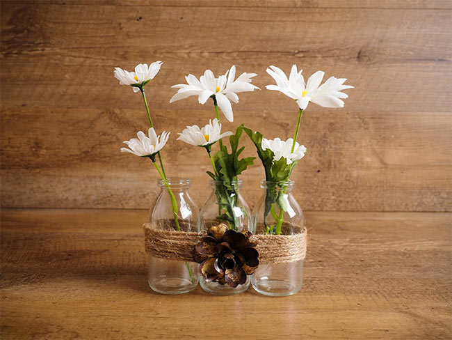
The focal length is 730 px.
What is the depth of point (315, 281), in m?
0.836
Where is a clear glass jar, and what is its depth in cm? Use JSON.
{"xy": [167, 220], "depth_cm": 80.1}
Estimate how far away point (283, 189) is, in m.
0.781
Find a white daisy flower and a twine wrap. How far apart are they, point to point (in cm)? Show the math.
White daisy flower: pixel (216, 88), depth: about 75.4 cm
Twine wrap: pixel (192, 238), depth: about 77.2 cm
Difference in the image plane: about 15.8 cm
Depth difference = 77.2 - 75.4 = 1.8 cm
Straight-line distance = sqrt(difference in the image plane^2 + depth difference^2) = sqrt(15.8^2 + 1.8^2) = 15.9 cm
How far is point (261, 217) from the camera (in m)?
0.795
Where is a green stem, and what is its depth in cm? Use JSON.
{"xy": [174, 212], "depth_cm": 79.8}
